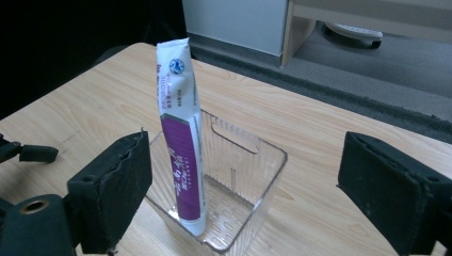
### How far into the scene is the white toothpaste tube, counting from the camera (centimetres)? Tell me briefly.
From the viewpoint of this photo, the white toothpaste tube is 20.6 cm away.

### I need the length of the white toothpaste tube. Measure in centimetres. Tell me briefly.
The real-world length of the white toothpaste tube comes to approximately 19.2 cm.

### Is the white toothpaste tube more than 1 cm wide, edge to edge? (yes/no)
yes

